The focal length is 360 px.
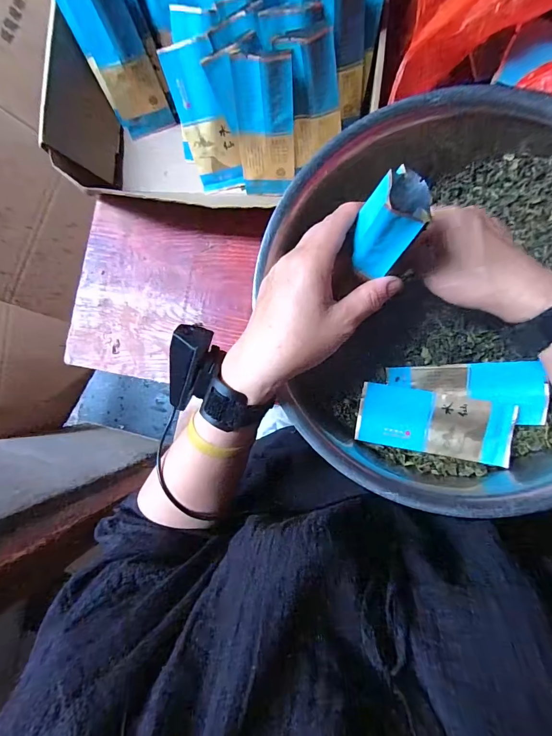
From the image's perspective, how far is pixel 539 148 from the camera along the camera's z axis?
1.036ft

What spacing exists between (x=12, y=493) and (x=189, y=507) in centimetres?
35.9

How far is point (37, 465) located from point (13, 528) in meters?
0.179

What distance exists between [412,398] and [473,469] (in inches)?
3.12

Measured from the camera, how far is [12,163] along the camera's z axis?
689 millimetres

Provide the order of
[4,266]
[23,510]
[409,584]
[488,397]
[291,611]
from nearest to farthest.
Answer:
[291,611]
[409,584]
[488,397]
[23,510]
[4,266]

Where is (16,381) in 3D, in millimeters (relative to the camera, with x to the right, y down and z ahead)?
(-536, 27, 752)

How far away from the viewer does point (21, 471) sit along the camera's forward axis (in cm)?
58.6

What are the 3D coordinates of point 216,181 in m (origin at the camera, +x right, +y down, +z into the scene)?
(-0.067, -0.211, 0.410)

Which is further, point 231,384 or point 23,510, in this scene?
point 23,510

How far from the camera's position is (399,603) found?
24.3 centimetres

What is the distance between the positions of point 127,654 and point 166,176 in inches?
17.54

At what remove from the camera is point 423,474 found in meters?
0.324

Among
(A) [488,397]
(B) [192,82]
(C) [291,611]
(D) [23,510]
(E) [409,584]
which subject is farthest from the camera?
(D) [23,510]

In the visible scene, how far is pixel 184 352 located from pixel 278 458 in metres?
0.209

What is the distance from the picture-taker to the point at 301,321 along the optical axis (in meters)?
0.249

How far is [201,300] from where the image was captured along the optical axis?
422 mm

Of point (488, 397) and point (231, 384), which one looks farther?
point (488, 397)

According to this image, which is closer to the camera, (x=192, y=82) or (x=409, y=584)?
(x=409, y=584)

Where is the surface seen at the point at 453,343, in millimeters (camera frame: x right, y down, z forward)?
(161, -22, 330)

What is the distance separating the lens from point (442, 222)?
0.275 meters

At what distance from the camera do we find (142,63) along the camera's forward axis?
37.7 cm

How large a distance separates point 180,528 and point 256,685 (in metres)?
0.155
